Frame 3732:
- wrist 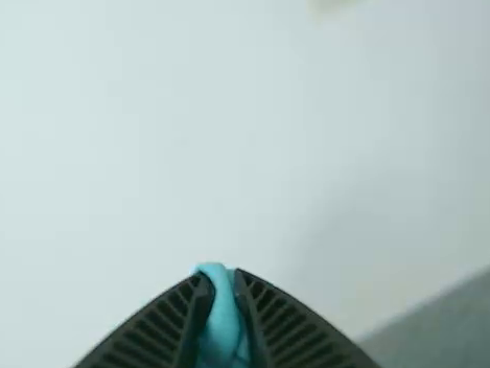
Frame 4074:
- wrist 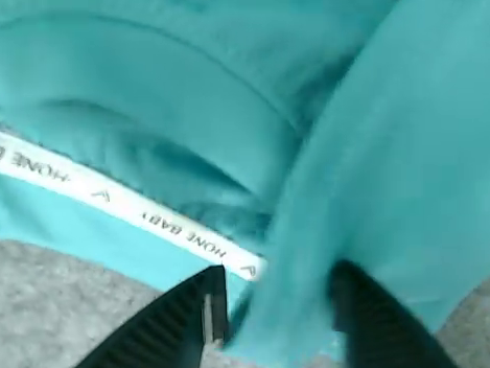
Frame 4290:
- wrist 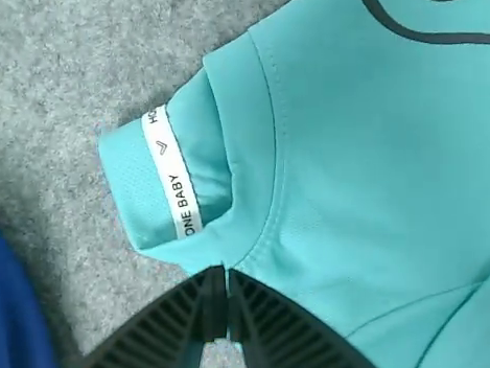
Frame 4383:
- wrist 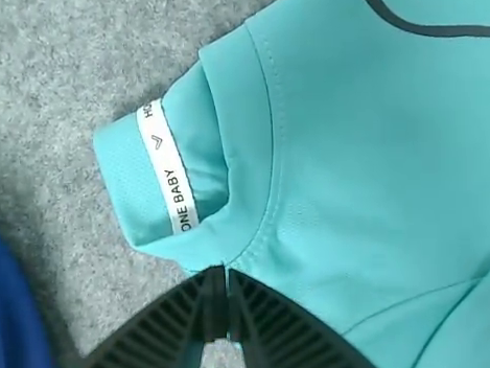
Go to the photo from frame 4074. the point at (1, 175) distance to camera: 12.1cm
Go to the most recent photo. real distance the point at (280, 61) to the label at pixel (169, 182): 6.1cm
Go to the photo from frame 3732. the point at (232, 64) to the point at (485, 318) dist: 37.6cm
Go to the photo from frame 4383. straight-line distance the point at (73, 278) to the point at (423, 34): 17.4cm
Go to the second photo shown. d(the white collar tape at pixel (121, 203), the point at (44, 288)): 4.7cm
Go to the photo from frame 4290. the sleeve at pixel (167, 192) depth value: 17.7cm
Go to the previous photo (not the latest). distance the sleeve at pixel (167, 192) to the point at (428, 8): 12.1cm
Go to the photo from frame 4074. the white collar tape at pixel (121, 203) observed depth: 12.4cm
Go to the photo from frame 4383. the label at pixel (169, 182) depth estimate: 17.3cm
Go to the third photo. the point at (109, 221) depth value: 20.4cm
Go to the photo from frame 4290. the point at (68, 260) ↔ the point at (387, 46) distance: 16.0cm
